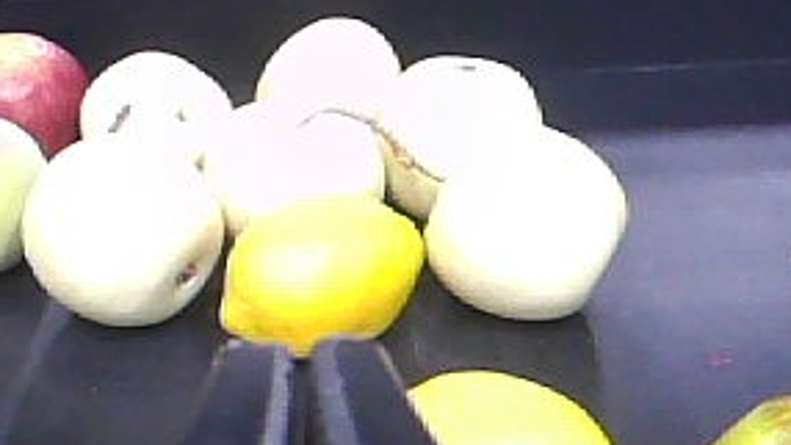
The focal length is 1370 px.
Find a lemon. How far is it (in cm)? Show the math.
Location: (330, 266)
Edge pixels: (225, 275), (416, 275)
Span in pixels = 416 - 225 = 191 px
Actual span ~ 7.8 cm
Depth = focal length * actual span / span in pixels = 1370 * 7.8 / 191 = 55.9 cm
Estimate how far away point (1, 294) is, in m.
0.634
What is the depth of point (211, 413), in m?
0.102
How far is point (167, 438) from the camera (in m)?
0.535
